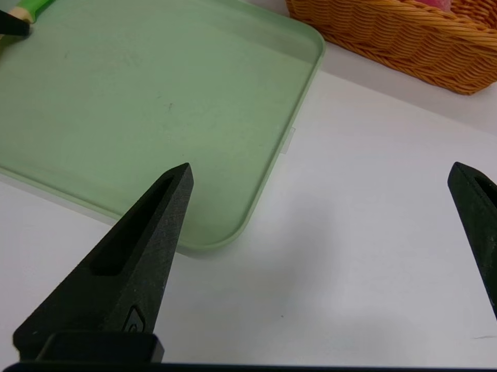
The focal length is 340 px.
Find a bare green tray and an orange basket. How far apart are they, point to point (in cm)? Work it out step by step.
Bare green tray: at (144, 87), depth ≈ 30.6 cm
Orange basket: at (461, 48), depth ≈ 30.1 cm
Gap in the image plane ≈ 29.0 cm
Depth gap = 30.6 − 30.1 = 0.5 cm
Distance = √(gap in the image plane² + depth gap²) = √(29.0² + 0.5²) = 29.0 cm
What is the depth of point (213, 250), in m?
0.249
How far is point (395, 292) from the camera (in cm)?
25.4
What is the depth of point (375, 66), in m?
0.365
